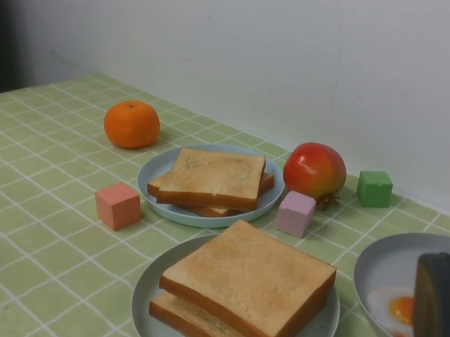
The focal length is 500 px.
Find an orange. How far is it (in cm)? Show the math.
Location: (132, 121)
Edge pixels: (103, 124), (160, 124)
Span in the image = 160 − 103 = 57 px
True span ≈ 7.8 cm
Depth = focal length × true span / span in the image = 500 × 7.8 / 57 = 68.4 cm
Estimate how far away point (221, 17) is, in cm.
75.5
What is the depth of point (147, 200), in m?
0.576
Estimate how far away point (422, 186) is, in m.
0.652
